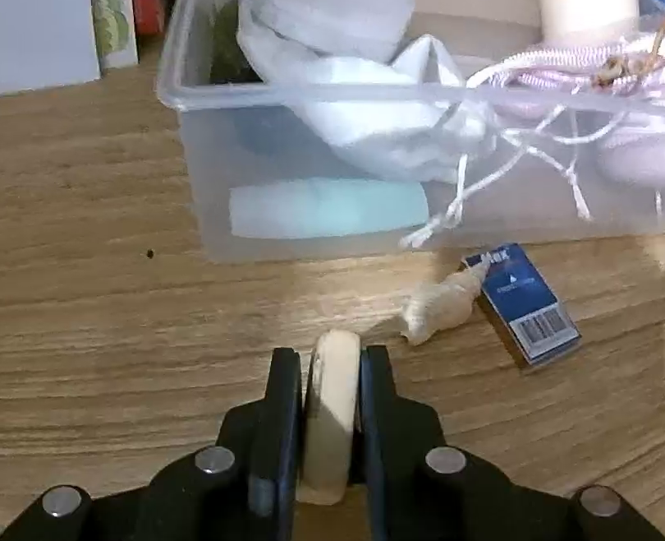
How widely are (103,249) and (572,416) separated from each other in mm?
175

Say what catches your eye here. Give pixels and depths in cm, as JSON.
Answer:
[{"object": "cream scrap", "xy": [435, 312], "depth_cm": 15.9}, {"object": "blue matchbox-like pack", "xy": [526, 302], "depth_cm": 16.9}, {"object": "cream round disc", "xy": [331, 418], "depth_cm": 10.5}]

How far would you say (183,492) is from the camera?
0.07m

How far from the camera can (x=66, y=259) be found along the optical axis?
0.17m

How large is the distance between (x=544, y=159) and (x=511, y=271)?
0.147 ft

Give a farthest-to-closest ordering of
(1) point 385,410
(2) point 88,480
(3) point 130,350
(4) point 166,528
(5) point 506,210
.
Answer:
(5) point 506,210
(3) point 130,350
(2) point 88,480
(1) point 385,410
(4) point 166,528

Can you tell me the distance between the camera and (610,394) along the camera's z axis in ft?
0.52

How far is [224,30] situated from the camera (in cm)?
20.9

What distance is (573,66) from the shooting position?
0.20 meters

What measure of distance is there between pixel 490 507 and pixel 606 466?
0.10 meters

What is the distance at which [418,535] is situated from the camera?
0.222 feet

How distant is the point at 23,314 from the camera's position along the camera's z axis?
0.15 meters

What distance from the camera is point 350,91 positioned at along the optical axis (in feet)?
0.39

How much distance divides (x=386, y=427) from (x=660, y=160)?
0.15 meters

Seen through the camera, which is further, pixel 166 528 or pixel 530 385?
pixel 530 385

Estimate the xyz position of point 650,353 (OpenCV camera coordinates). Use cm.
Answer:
(12.5, 3.5, 16.9)

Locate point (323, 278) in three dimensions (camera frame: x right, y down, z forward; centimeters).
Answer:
(-0.3, 0.3, 17.6)

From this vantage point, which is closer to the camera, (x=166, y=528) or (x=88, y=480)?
(x=166, y=528)
